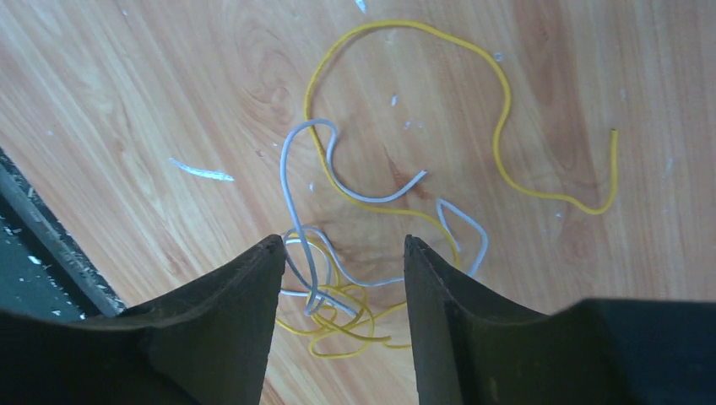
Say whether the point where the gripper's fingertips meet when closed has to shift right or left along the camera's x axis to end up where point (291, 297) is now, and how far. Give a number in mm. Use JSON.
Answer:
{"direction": "left", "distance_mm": 29}

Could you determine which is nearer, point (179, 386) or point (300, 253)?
point (179, 386)

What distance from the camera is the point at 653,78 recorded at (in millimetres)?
122

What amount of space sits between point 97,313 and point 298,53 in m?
0.23

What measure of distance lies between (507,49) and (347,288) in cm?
13.1

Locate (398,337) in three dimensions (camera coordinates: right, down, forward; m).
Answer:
(0.024, 0.075, 0.197)

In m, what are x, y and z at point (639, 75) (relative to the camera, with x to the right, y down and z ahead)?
(0.098, -0.043, 0.122)

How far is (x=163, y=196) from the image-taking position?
189 mm

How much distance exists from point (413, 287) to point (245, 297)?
0.05 meters

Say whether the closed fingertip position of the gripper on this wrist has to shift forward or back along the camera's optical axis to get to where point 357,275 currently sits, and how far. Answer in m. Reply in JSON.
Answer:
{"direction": "forward", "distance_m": 0.035}

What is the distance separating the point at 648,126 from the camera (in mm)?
129

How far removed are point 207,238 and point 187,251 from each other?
0.02 meters

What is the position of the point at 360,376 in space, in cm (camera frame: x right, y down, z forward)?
(0.4, 10.6, 21.7)

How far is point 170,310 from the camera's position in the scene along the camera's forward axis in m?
0.07

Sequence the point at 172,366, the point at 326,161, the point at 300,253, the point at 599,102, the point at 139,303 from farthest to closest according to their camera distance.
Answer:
the point at 139,303 > the point at 300,253 > the point at 326,161 > the point at 599,102 > the point at 172,366

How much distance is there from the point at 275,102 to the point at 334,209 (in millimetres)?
55

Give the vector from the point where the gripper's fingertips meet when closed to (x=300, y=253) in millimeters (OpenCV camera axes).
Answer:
(-22, 9, 37)

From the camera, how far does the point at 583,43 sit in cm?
12.2

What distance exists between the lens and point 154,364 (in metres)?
0.06

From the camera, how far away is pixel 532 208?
0.493ft

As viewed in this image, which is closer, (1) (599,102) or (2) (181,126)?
(1) (599,102)

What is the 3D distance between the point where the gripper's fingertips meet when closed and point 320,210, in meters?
0.03

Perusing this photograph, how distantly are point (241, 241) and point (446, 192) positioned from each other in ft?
0.35

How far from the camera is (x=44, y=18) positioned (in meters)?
0.16

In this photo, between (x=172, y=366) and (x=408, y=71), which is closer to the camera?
(x=172, y=366)

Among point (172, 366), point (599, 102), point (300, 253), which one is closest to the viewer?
point (172, 366)

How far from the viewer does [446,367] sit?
76 millimetres
